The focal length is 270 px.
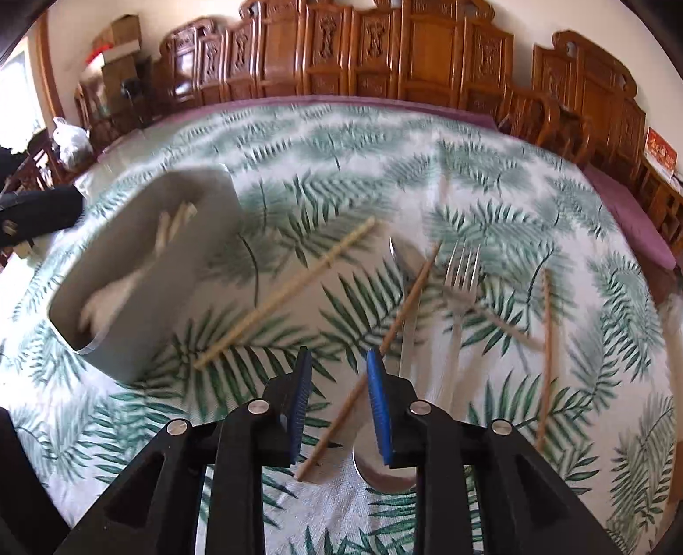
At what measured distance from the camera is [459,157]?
0.35 m

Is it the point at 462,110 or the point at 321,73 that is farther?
the point at 321,73

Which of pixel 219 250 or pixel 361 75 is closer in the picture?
pixel 219 250

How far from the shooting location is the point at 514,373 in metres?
0.15

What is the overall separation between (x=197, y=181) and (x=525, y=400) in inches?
13.88

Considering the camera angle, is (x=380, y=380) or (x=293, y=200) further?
(x=293, y=200)

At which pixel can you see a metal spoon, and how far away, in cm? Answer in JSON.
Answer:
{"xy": [403, 266], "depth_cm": 21.1}

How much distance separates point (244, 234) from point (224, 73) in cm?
148.5

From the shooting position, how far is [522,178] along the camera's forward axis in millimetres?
326

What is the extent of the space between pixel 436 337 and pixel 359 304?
5.9 cm

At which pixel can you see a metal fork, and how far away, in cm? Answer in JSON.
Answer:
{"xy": [461, 275], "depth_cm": 20.5}

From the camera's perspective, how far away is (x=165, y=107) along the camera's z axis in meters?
1.27

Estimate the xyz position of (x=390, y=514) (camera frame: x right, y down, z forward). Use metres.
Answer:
(0.027, 0.127, 0.102)

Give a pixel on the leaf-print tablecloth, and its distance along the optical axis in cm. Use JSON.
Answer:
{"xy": [340, 147], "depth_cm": 36.3}

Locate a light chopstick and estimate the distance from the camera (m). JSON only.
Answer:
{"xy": [288, 291], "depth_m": 0.198}

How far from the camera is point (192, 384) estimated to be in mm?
151

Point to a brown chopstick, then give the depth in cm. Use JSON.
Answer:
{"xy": [401, 318], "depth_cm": 18.1}

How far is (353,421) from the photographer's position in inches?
5.47

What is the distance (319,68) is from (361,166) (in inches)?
41.86

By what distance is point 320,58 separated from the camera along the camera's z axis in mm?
939

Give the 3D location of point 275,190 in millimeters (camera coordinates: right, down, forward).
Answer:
(-75, -100, 290)

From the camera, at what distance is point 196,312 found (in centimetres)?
18.9
